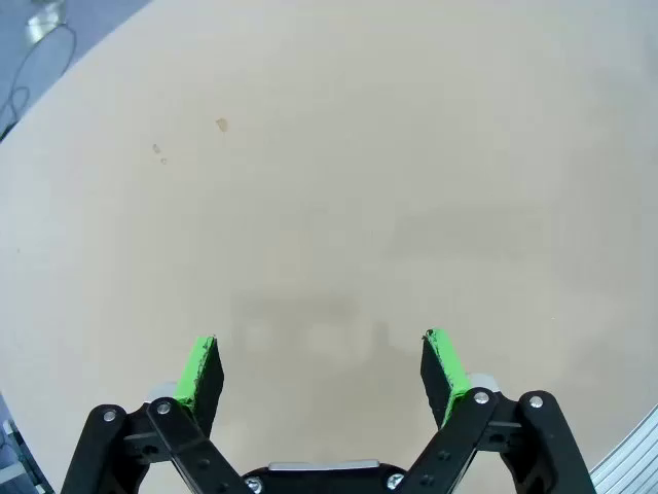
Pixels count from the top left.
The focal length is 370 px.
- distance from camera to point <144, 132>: 0.279 metres
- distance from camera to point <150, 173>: 0.274 metres
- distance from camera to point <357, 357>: 0.246 metres
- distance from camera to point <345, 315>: 0.250 metres
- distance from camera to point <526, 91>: 0.249 metres
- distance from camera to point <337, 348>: 0.248 metres
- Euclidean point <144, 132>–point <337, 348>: 0.235 metres
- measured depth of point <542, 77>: 0.249 metres
